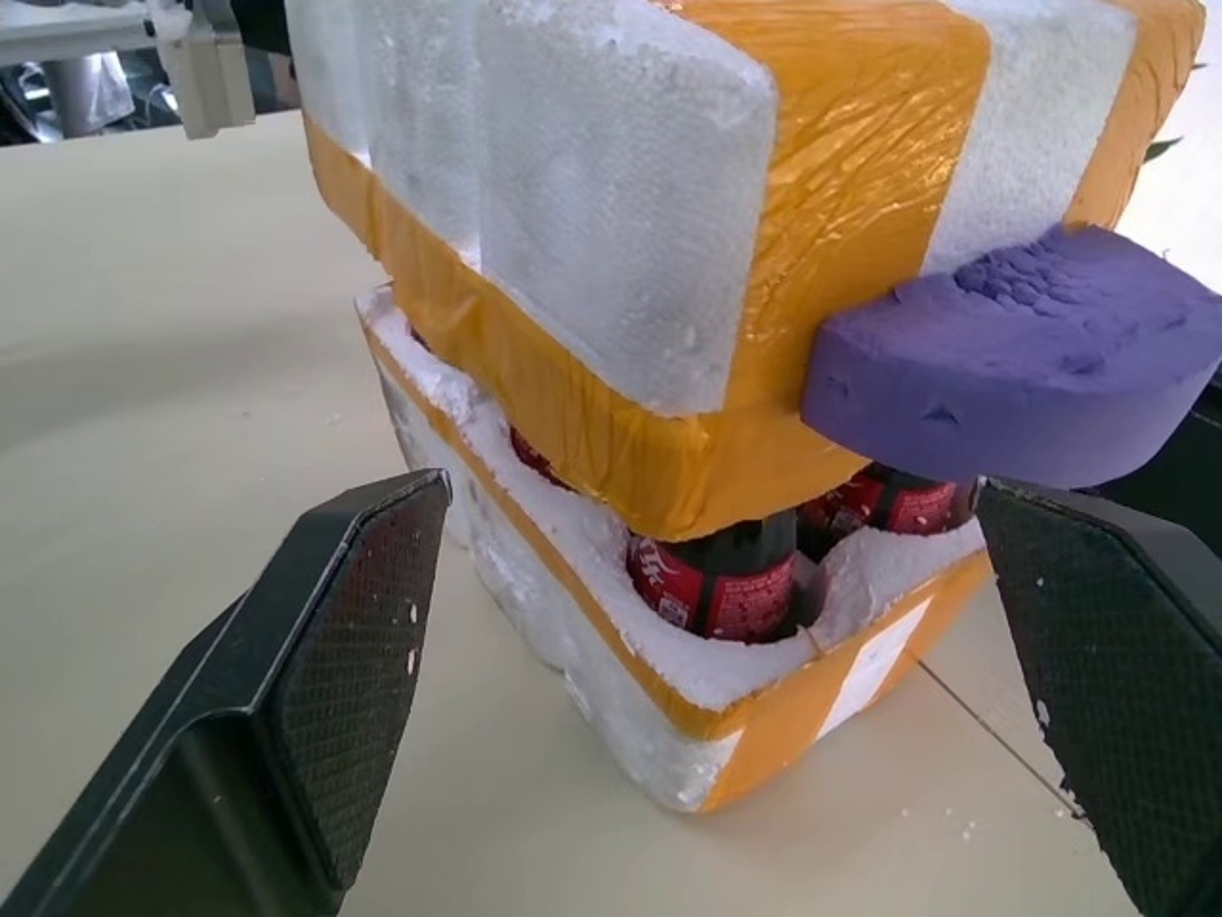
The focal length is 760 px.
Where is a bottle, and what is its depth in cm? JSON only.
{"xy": [722, 583], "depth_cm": 22.0}
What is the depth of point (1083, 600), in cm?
7.7
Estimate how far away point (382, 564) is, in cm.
7.9
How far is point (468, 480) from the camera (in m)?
0.29
